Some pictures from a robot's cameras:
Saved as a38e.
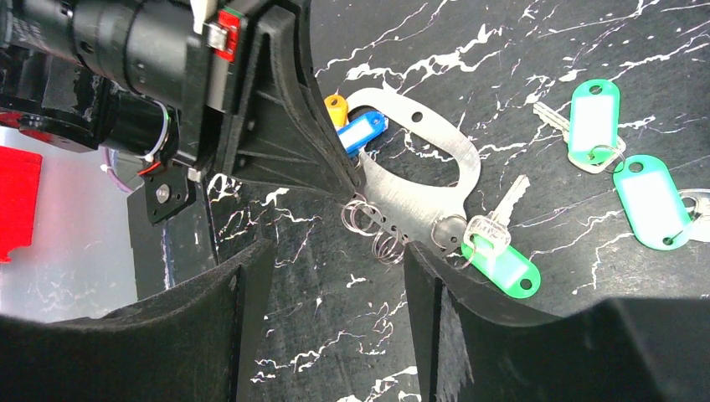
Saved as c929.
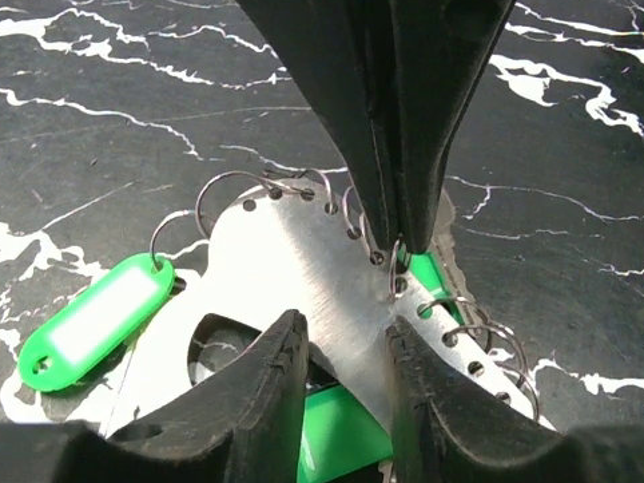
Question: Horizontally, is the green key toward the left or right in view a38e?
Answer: right

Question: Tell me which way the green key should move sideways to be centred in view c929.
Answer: right

